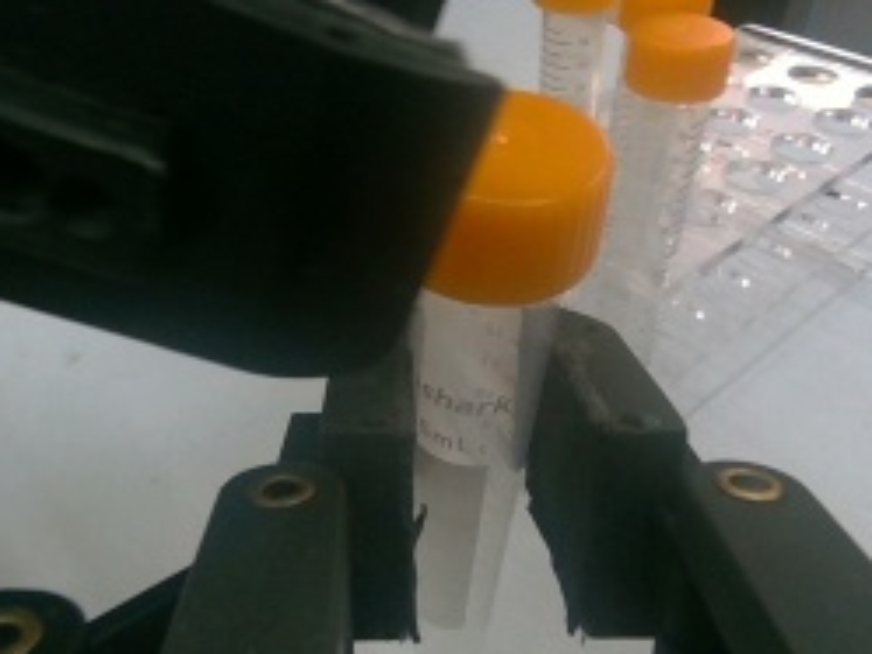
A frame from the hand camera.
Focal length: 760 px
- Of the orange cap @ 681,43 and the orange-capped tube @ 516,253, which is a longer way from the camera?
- the orange cap
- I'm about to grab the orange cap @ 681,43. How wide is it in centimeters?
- 2.0 cm
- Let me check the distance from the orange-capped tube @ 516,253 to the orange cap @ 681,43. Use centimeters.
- 10.7 cm
